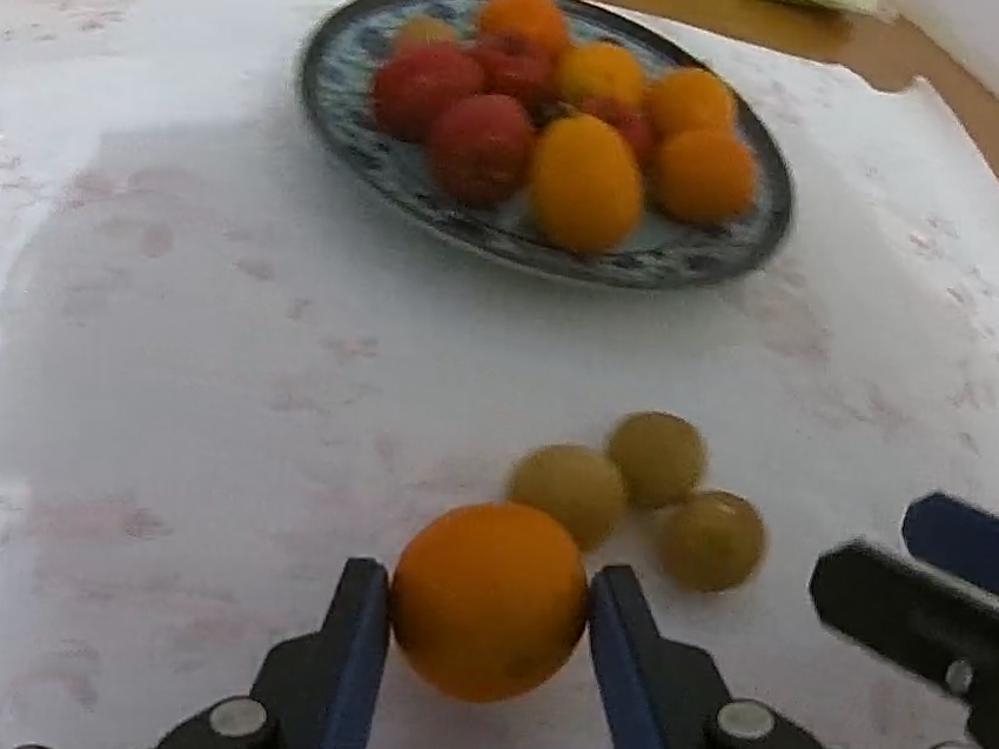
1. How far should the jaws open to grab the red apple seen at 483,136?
Approx. 3.0 centimetres
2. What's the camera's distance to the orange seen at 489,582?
Approx. 11.0 centimetres
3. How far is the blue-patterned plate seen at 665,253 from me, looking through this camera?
Approx. 21.3 centimetres
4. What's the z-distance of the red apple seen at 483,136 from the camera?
Approx. 18.6 centimetres
